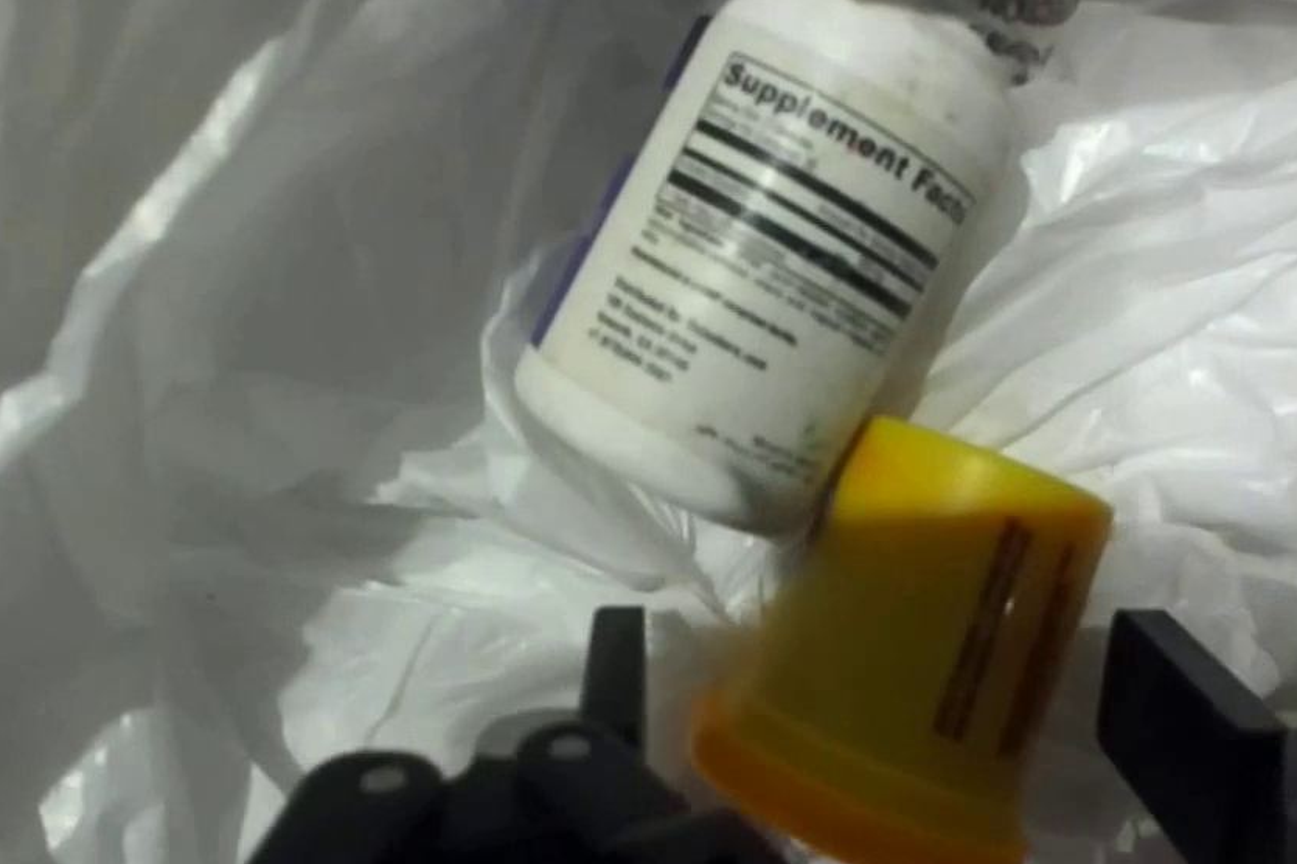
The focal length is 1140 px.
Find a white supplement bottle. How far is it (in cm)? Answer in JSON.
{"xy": [800, 190], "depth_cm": 13.5}
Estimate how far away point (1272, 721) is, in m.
0.128
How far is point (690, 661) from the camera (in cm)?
18.0
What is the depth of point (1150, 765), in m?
0.149
